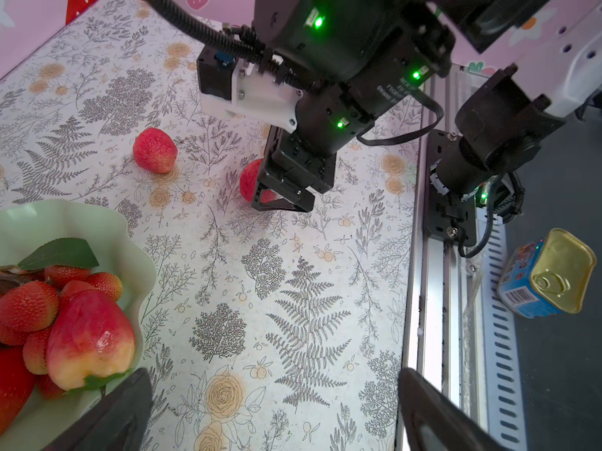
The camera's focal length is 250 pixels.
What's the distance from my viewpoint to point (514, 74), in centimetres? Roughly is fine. 28 cm from the camera.
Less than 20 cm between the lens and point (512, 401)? nope
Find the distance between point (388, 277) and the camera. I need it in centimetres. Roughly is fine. It's roughly 34 cm from the lens.
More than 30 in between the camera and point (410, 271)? nope
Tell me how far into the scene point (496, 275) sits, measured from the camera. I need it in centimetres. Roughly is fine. I'd estimate 36 cm.
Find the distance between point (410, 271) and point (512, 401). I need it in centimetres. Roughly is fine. I get 16 cm.
